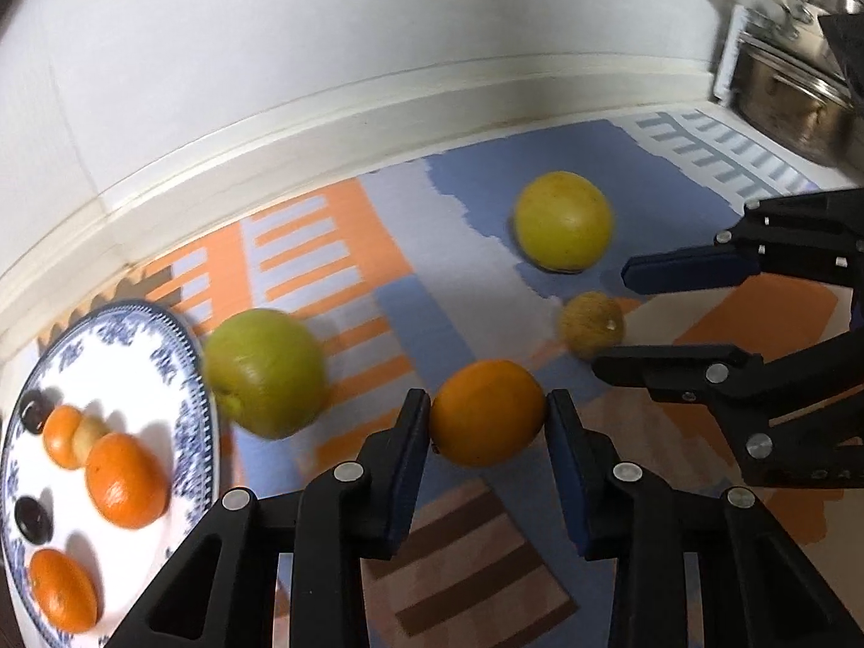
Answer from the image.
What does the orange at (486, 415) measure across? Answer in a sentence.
The real width of the orange at (486, 415) is roughly 3.7 centimeters.

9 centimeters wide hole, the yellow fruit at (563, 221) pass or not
Yes.

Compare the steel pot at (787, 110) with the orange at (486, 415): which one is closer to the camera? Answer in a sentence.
The nearer to the camera, of the steel pot at (787, 110) and the orange at (486, 415), is the orange.

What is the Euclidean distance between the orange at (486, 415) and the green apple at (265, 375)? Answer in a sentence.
The Euclidean distance from the orange at (486, 415) to the green apple at (265, 375) measures 7.3 centimeters.

